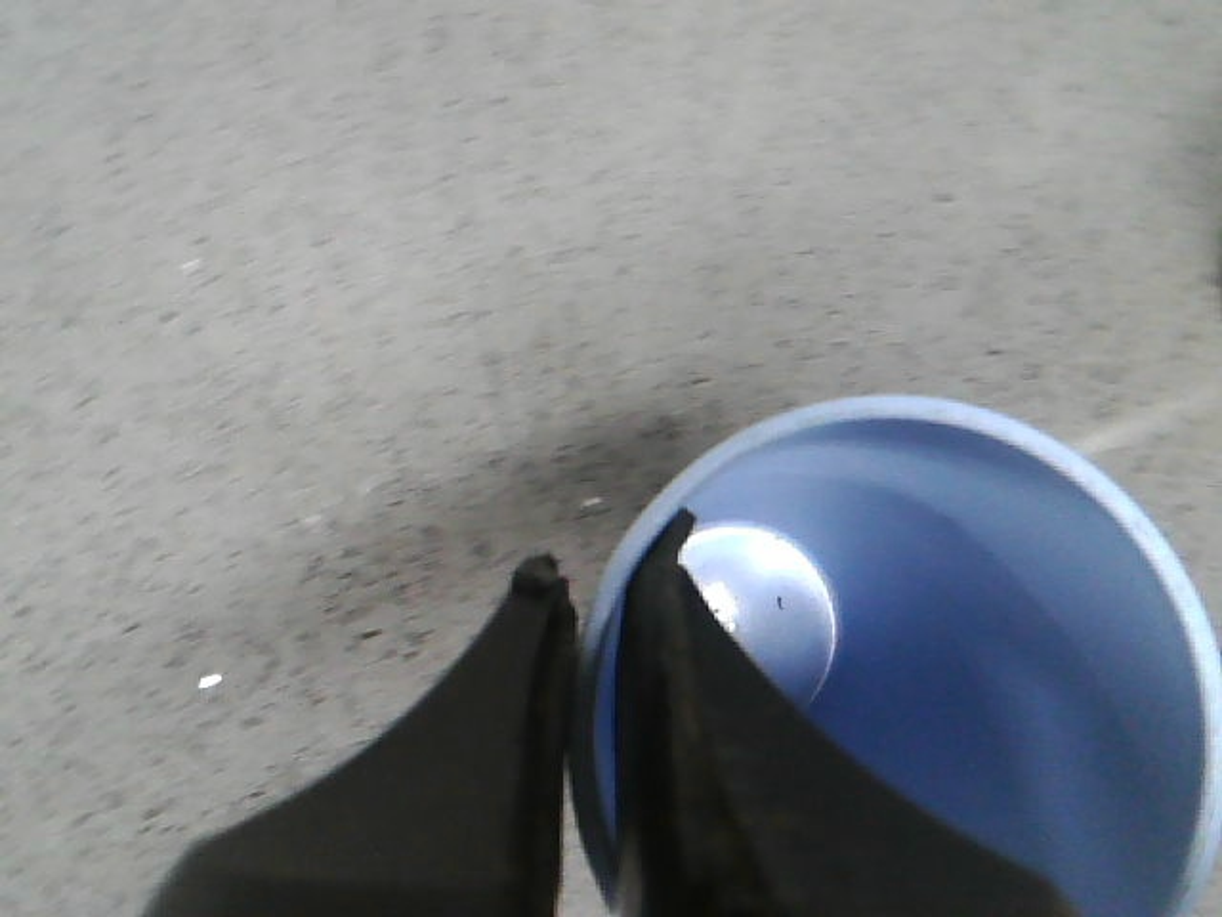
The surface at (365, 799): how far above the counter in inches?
approximately 8 in

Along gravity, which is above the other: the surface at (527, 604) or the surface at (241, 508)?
the surface at (527, 604)

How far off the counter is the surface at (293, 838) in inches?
approximately 8 in

